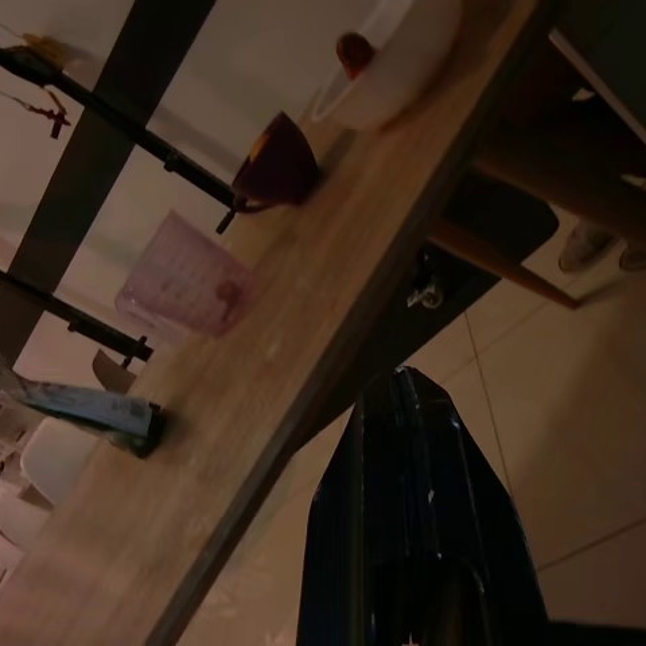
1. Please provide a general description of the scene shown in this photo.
The photo shows a dimly lit indoor scene viewed at a tilt, with a wooden surface holding several containers and a tube-like package. A dark gripper extends into the view from the bottom, above a tiled floor. Wooden furniture legs and part of someone's footwear are visible on the right.
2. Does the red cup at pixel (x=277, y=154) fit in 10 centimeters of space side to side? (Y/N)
Y
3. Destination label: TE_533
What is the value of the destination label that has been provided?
The destination label is TE_533.
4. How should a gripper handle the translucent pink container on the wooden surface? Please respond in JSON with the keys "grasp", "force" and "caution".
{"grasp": "close the jaws around the sides of the container", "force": "gentle", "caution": "keep it level in case it has contents, and avoid striking the neighbouring objects"}
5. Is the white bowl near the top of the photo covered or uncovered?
The white bowl is uncovered.
